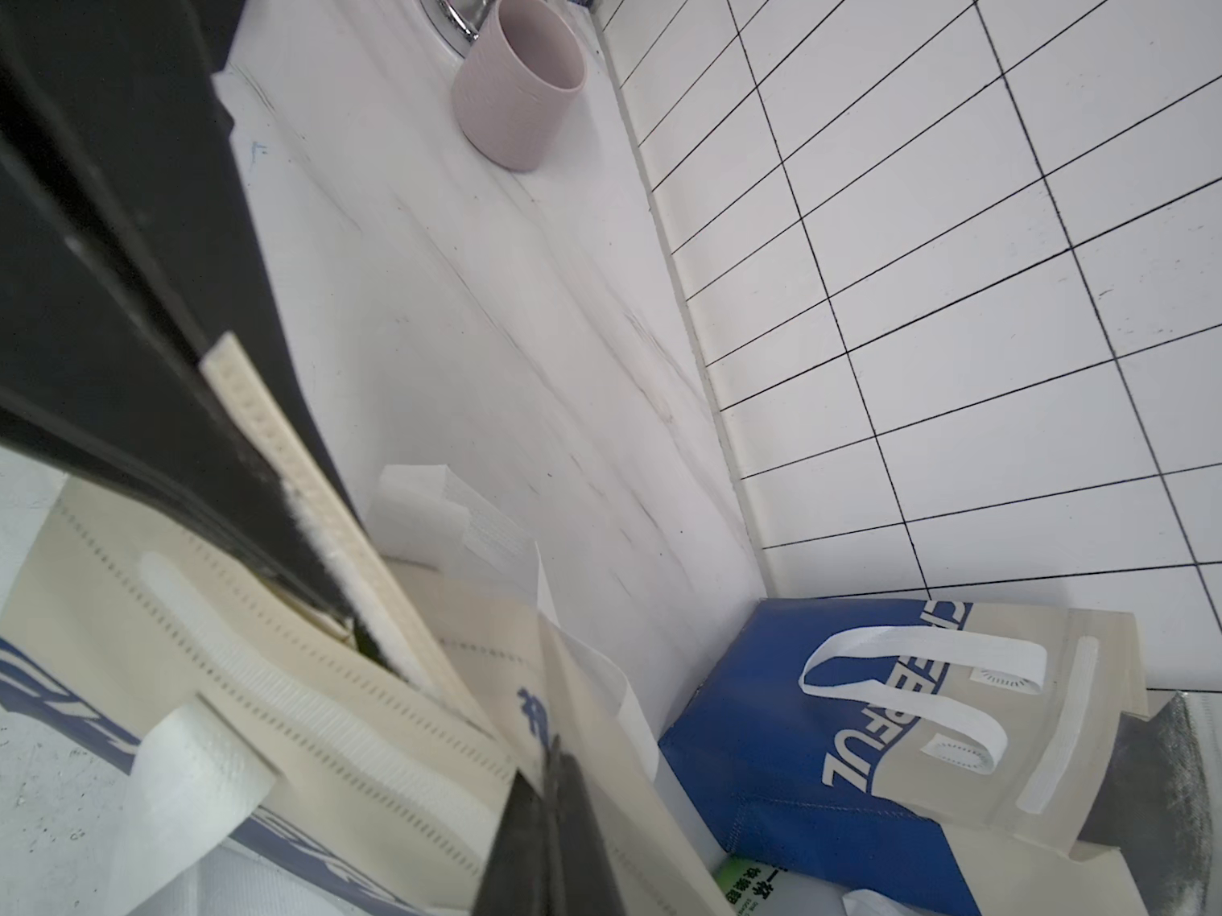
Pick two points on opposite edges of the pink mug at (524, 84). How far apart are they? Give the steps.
Physical span ≈ 9.3 cm
Opposite edges: (469, 54), (568, 108)
Apparent span = sqrt((568 - 469)^2 + (108 - 54)^2) = 113 px
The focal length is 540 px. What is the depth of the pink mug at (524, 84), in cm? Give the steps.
Distance from the camera = focal length * physical span / apparent span = 540 * 9.3 / 113 = 44.4 cm
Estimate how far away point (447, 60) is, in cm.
51.2
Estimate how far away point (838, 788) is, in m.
0.33
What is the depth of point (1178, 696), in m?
0.35
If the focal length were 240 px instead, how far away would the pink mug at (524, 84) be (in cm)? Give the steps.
Distance from the camera = focal length * physical span / apparent span = 240 * 9.3 / 113 = 19.8 cm
